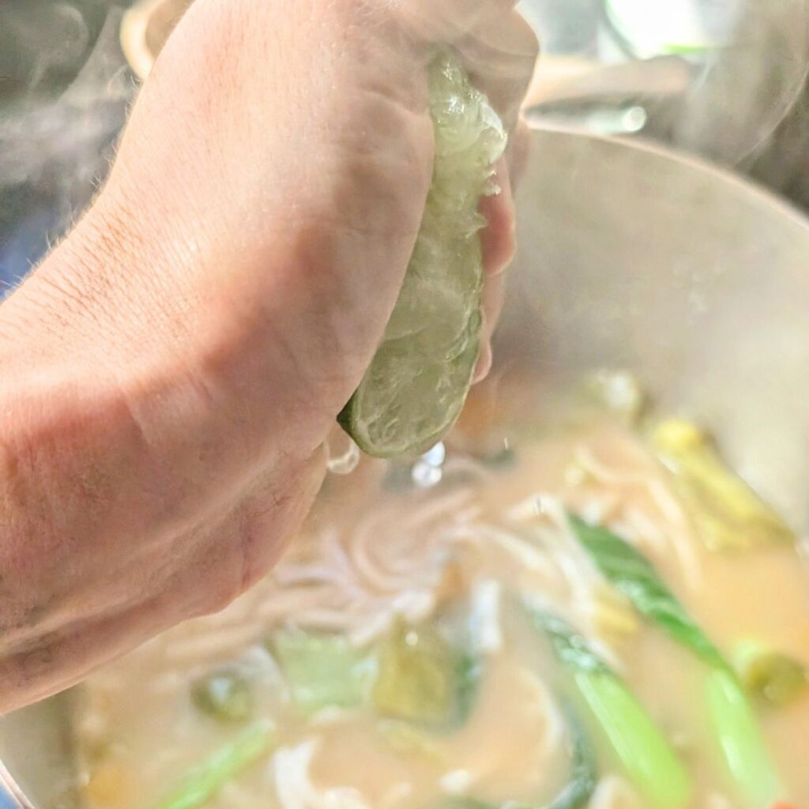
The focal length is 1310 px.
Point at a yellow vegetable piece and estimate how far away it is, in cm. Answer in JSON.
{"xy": [716, 491], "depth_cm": 35.5}
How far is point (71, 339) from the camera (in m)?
0.205
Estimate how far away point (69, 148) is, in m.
0.313
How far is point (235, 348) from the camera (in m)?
0.204
